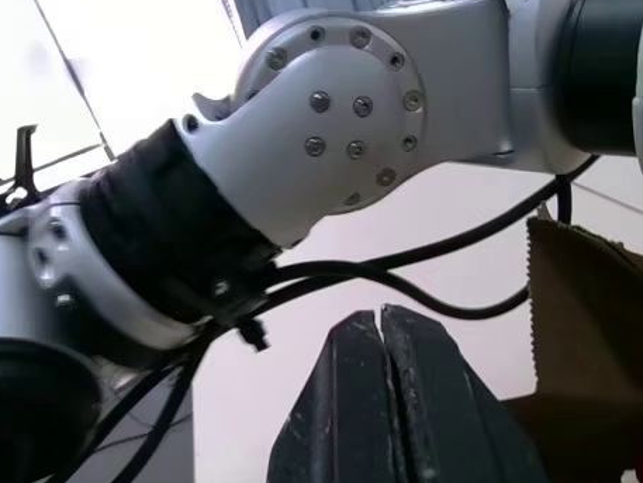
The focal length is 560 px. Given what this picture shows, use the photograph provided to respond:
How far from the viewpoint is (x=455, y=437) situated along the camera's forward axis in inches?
2.41

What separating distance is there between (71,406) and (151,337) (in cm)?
3.2

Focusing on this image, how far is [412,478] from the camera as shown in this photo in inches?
2.34

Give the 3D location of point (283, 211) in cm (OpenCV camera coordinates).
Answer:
(-1.1, -0.9, 16.5)

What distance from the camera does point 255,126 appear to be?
0.503 feet

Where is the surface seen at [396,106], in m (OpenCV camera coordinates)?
(0.021, -0.037, 0.156)

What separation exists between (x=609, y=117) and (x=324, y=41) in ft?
0.252

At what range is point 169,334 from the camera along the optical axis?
0.176m

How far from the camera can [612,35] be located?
137 mm

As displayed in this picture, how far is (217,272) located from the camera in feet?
0.546

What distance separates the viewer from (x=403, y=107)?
15.7cm

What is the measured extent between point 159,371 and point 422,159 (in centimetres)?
11.6

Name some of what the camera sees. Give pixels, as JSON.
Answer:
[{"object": "bag", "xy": [611, 345]}]

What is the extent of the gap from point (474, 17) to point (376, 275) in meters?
0.104

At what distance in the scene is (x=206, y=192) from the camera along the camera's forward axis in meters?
0.160
